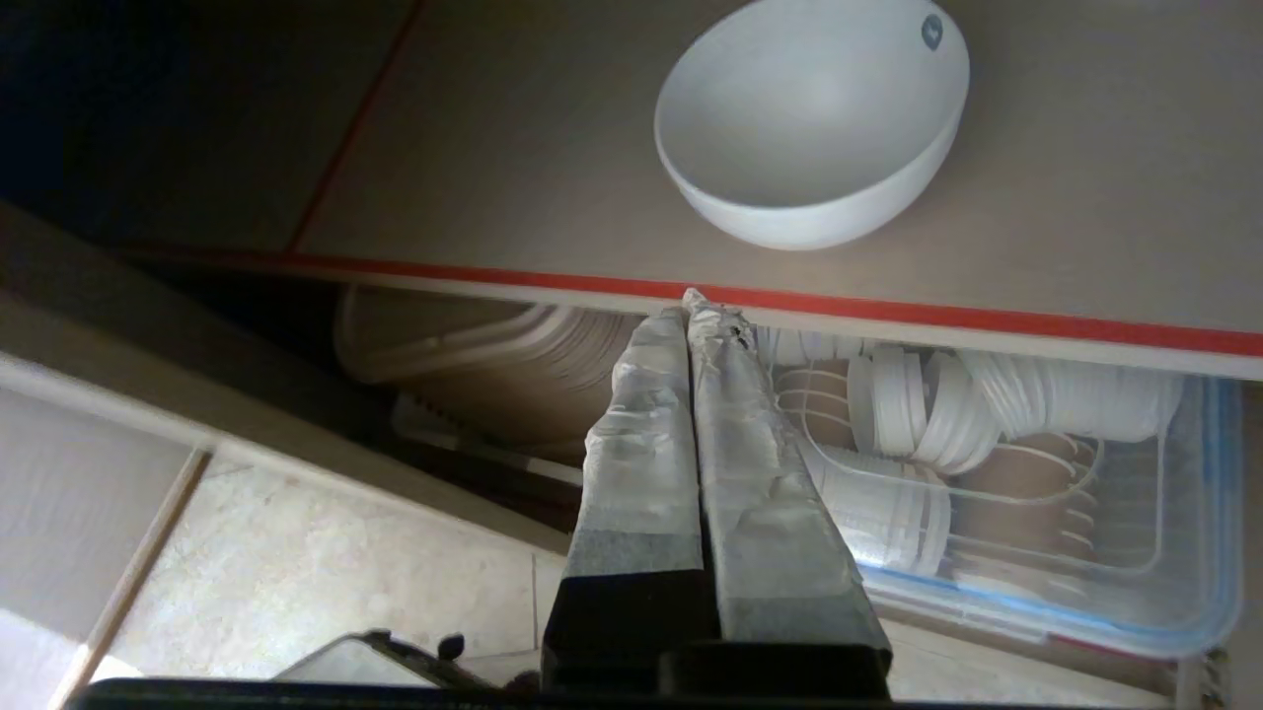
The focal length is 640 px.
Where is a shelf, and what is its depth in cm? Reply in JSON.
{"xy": [553, 168], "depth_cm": 35.8}
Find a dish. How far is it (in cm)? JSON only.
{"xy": [804, 139], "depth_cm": 27.8}
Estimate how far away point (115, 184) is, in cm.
53.7
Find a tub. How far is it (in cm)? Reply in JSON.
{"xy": [1199, 552], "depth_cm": 34.3}
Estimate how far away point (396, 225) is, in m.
0.386
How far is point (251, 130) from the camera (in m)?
0.494
